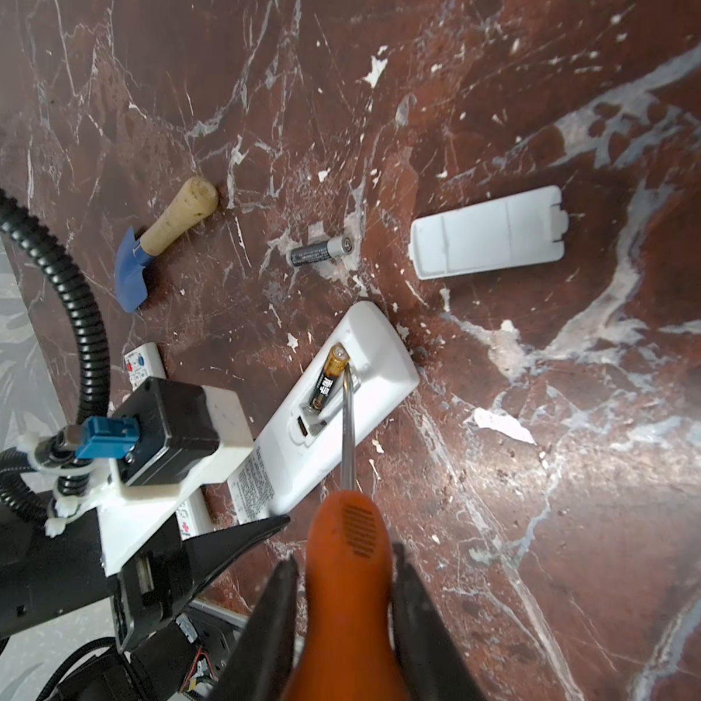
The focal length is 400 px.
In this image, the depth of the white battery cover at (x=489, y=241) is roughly 16 cm.
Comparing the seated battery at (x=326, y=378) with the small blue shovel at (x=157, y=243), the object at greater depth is the small blue shovel.
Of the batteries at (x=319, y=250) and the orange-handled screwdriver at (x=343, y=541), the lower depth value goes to the orange-handled screwdriver.
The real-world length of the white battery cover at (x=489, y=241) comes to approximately 6 cm.
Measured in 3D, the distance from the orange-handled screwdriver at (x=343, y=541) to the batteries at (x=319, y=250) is 16 cm.
